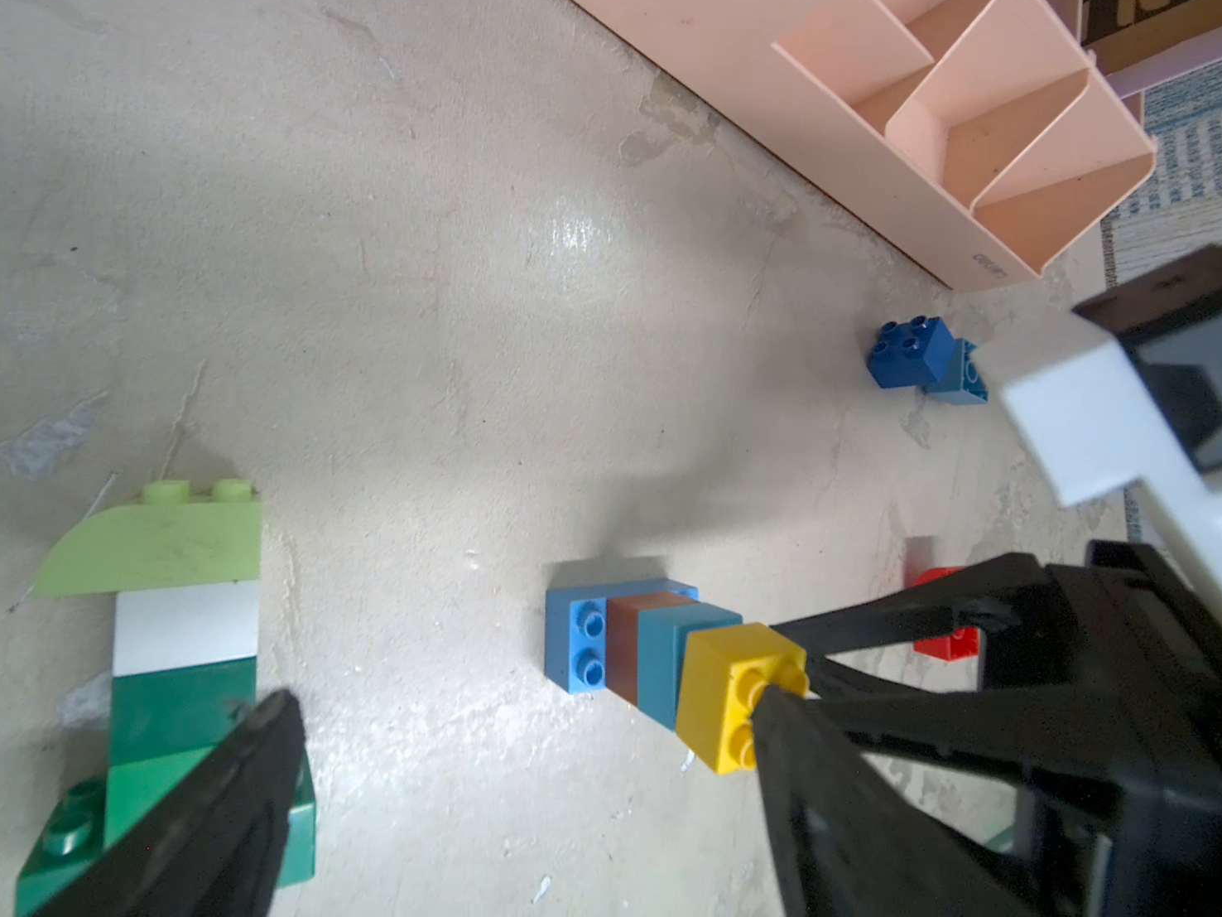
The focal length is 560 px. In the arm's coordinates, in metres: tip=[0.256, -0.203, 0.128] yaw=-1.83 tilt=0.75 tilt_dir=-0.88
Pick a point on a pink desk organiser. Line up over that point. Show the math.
Pink desk organiser: at (878, 45)
Going straight down, the gripper lands at: (388, 600)
Offset right in the picture ≈ 0.188 m
Offset up in the picture ≈ 0.213 m
Picture right, in the arm's axes = (cos(yaw), sin(yaw)) = (cos(-1.83), sin(-1.83)) = (-0.256, -0.967)
Picture up, in the arm's axes = (-sin(yaw), cos(yaw)) = (0.967, -0.256)
Move = offset right * picture right + offset up * picture up = 0.188 * (-0.256, -0.967) + 0.213 * (0.967, -0.256) = (0.158, -0.236) m
Goal = tip + move = (0.256, -0.203) + (0.158, -0.236) = (0.414, -0.439) m
Distance to move = sqrt(0.158^2 + (-0.236)^2) = 0.284 m
Lined up before moving (within 0.02 m)? 0.284 >= 0.02, so no
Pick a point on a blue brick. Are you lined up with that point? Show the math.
Blue brick: at (911, 352)
Going straight down, the gripper lands at: (388, 600)
Offset right in the picture ≈ 0.275 m
Offset up in the picture ≈ 0.102 m
Picture right, in the arm's axes = (cos(yaw), sin(yaw)) = (cos(-1.83), sin(-1.83)) = (-0.256, -0.967)
Picture up, in the arm's axes = (-sin(yaw), cos(yaw)) = (0.967, -0.256)
Move = offset right * picture right + offset up * picture up = 0.275 * (-0.256, -0.967) + 0.102 * (0.967, -0.256) = (0.028, -0.292) m
Goal = tip + move = (0.256, -0.203) + (0.028, -0.292) = (0.284, -0.495) m
Distance to move = sqrt(0.028^2 + (-0.292)^2) = 0.293 m
Lined up (within 0.02 m)? 0.293 >= 0.02, so no
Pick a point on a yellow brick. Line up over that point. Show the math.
Yellow brick: at (741, 659)
Going straight down, the gripper lands at: (388, 600)
Offset right in the picture ≈ 0.076 m
Offset up in the picture ≈ -0.008 m
Picture right, in the arm's axes = (cos(yaw), sin(yaw)) = (cos(-1.83), sin(-1.83)) = (-0.256, -0.967)
Picture up, in the arm's axes = (-sin(yaw), cos(yaw)) = (0.967, -0.256)
Move = offset right * picture right + offset up * picture up = 0.076 * (-0.256, -0.967) + (-0.008) * (0.967, -0.256) = (-0.027, -0.071) m
Goal = tip + move = (0.256, -0.203) + (-0.027, -0.071) = (0.229, -0.274) m
Distance to move = sqrt((-0.027)^2 + (-0.071)^2) = 0.076 m
Lined up before moving (within 0.02 m)? 0.076 >= 0.02, so no
